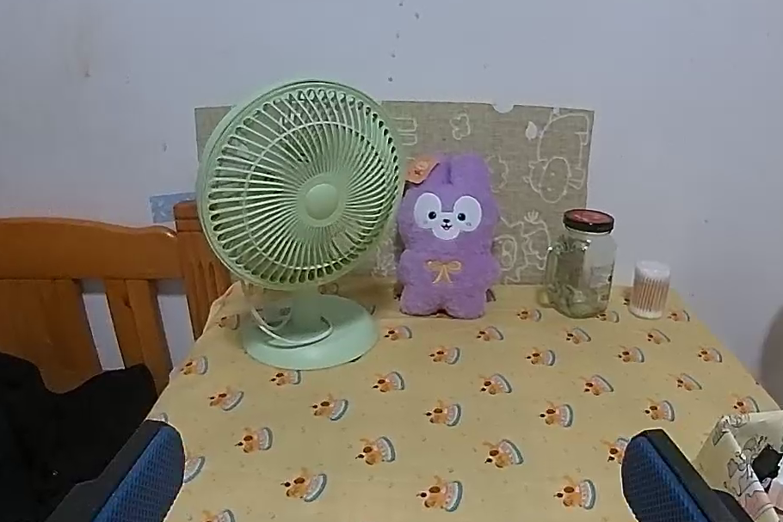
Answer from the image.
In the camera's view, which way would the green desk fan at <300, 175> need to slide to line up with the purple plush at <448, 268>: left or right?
Right.

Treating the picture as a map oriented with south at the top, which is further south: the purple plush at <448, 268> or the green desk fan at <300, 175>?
The green desk fan.

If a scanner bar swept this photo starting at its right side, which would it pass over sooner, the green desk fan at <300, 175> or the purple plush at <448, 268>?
The purple plush.

